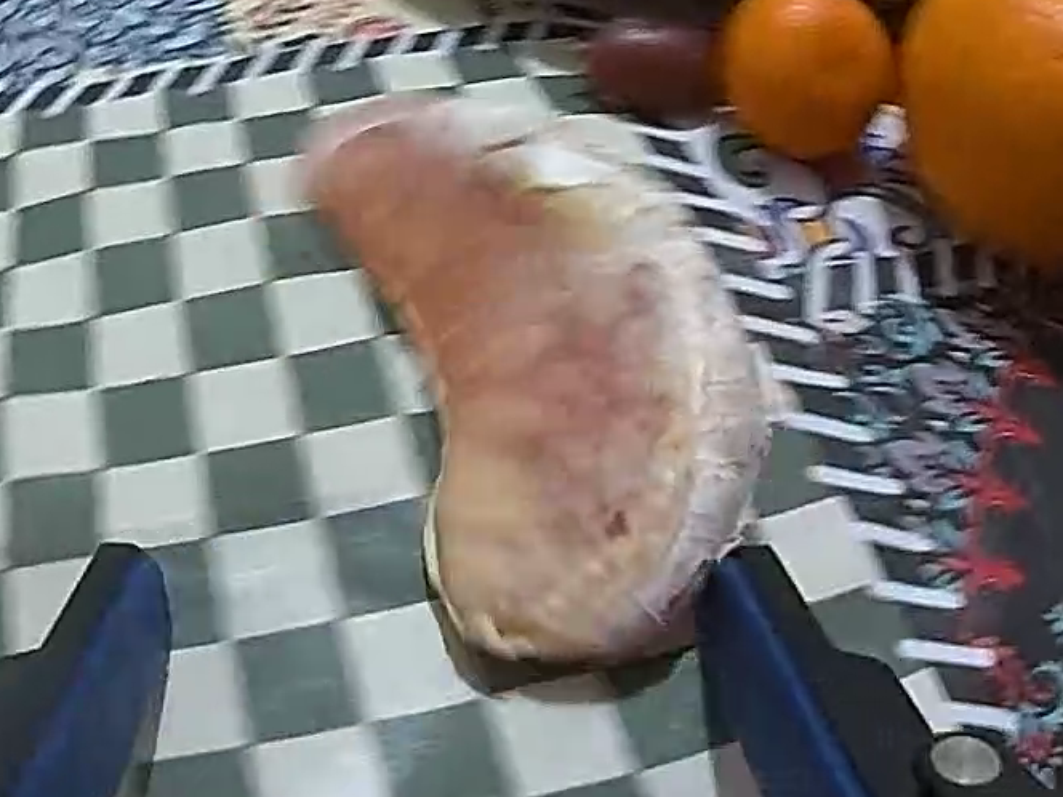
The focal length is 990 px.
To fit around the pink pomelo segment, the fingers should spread 0.041 m.
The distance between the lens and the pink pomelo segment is 0.120 m.
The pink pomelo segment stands 0.028 m high.
